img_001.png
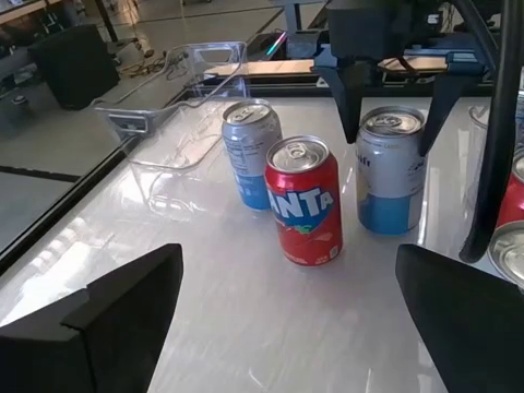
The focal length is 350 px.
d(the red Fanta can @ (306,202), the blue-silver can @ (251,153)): 115 mm
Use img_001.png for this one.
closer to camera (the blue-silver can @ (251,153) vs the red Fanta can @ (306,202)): the red Fanta can
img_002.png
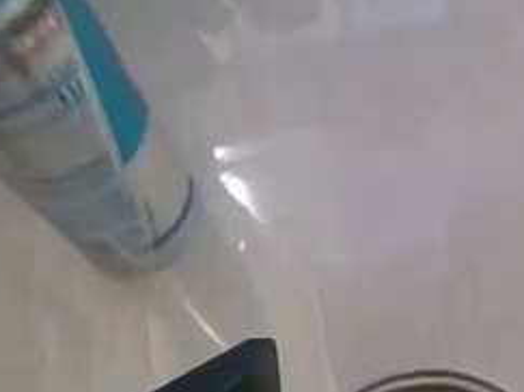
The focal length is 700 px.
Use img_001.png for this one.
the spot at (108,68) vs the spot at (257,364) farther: the spot at (108,68)
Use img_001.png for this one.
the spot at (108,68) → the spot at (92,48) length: 239 mm
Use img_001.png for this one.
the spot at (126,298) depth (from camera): 71 mm
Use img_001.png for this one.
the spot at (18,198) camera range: 2320 mm
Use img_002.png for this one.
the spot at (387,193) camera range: 295 mm
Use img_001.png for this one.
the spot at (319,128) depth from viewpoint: 558 mm
